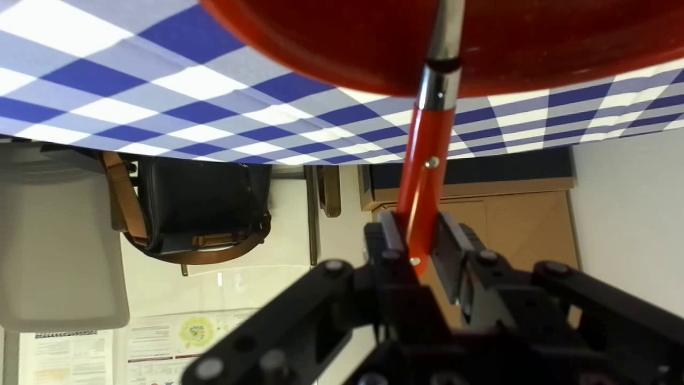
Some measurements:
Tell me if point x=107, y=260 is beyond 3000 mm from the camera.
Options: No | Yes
No
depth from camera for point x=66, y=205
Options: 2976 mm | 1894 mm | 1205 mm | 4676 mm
1205 mm
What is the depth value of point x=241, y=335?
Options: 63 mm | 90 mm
90 mm
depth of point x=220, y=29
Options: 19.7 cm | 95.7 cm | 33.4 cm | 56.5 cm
19.7 cm
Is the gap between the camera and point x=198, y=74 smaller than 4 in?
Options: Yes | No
No
